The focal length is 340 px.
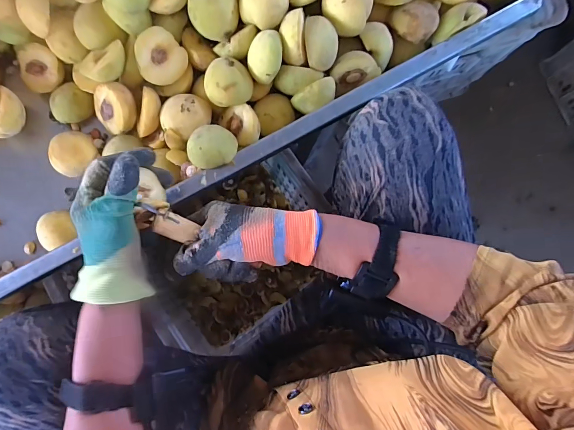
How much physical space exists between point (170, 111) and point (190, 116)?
0.086ft

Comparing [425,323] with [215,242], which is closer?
[215,242]

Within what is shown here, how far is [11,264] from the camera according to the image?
41.3 cm

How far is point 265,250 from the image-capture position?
315 mm

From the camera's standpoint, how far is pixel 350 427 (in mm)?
252

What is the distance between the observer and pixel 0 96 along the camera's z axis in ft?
1.373

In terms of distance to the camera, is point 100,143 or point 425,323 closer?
point 425,323

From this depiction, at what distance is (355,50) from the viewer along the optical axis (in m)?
0.468

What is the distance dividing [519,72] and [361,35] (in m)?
0.745

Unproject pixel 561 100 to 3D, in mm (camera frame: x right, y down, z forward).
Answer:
(717, -296, 1018)

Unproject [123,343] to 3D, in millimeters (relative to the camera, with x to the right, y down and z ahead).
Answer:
(-157, 123, 302)

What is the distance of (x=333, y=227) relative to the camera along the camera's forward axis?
32.5 cm

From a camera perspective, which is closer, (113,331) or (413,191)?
(113,331)

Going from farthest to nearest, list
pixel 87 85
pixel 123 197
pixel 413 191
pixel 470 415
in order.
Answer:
pixel 87 85, pixel 413 191, pixel 123 197, pixel 470 415

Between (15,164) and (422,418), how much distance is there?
1.822 feet

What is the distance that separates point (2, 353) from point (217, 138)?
314mm

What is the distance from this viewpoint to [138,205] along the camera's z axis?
0.308 m

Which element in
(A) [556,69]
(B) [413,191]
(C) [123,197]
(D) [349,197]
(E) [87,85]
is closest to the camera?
(C) [123,197]

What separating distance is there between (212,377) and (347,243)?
235 millimetres

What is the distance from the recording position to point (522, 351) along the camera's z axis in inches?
10.86

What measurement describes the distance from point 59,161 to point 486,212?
1.046 metres

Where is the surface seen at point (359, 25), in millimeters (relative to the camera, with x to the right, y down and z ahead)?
(84, -227, 448)

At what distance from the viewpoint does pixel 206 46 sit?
0.458m
